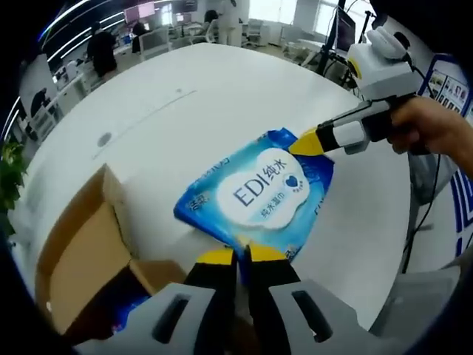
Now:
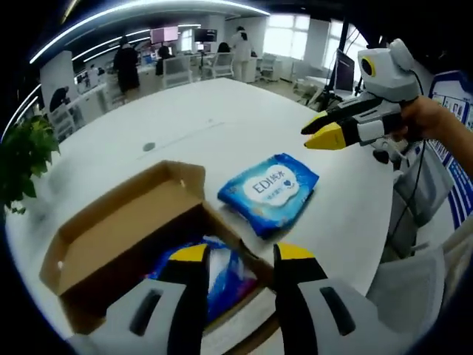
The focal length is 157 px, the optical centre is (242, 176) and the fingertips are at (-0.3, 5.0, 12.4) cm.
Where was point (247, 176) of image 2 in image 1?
[222, 173]
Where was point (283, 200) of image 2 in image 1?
[288, 215]
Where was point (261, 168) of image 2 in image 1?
[246, 156]
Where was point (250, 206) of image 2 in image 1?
[230, 234]
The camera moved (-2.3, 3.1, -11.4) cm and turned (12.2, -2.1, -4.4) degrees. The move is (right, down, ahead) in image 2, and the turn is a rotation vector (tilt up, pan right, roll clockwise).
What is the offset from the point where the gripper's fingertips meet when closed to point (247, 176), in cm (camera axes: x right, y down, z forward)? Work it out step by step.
Match in image 1: (222, 173)
Lens distortion: small
With the camera's turn undone = (222, 173) rotated by (-12.2, 2.1, 4.4) degrees = (227, 205)
Parallax in y = 205 - 176 = 29 px
Pixels from centre = 205 - 176 = 29 px
Depth = (focal length * move down - pixels from centre * move ahead) / parallax = (157 * 3.1 - 29 * (-11.4)) / 29 = (486.7 - (-330.6)) / 29 = 817.3 / 29 = 28.2 cm
Right of the camera = (x - centre x) * depth / focal length = (247 - 242) * 28.2 / 157 = 0.9 cm
Down from the camera = (y - centre y) * depth / focal length = (176 - 176) * 28.2 / 157 = 0.0 cm
From the fingertips = (right, down, depth) - fingertips = (0.9, 0.0, 28.2) - (-0.3, 5.0, 12.4) = (1.2, -5.0, 15.8) cm
Between the fingers? no
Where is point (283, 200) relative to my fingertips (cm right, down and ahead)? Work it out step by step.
Match in image 1: (288, 215)
Lens distortion: small
With the camera's turn undone = (288, 215) rotated by (-12.2, 2.1, 4.4) degrees = (294, 258)
Parallax in y = 258 - 200 = 58 px
Pixels from centre = 258 - 176 = 82 px
Depth = (focal length * move down - pixels from centre * move ahead) / parallax = (157 * 3.1 - 82 * (-11.4)) / 58 = (486.7 - (-934.8)) / 58 = 1421.5 / 58 = 24.5 cm
Right of the camera: about 6.6 cm
Down from the camera: about 3.9 cm
From the fingertips = (right, down, depth) - fingertips = (6.6, 3.9, 24.5) - (-0.3, 5.0, 12.4) = (6.9, -1.1, 12.1) cm
Between the fingers? no
